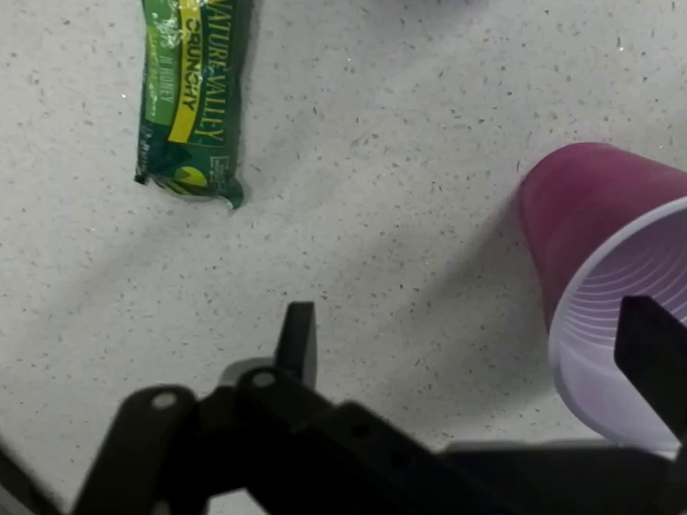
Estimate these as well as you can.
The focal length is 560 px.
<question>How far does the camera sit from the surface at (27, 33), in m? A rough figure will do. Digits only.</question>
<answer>0.25</answer>
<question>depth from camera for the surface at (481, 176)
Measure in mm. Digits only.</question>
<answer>265</answer>
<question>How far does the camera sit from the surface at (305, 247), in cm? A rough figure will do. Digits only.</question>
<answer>28</answer>
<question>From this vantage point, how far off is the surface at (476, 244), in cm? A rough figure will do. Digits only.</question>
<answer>28</answer>
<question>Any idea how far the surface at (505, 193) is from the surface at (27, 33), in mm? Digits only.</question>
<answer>225</answer>
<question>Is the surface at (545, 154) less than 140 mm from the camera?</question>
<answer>No.</answer>
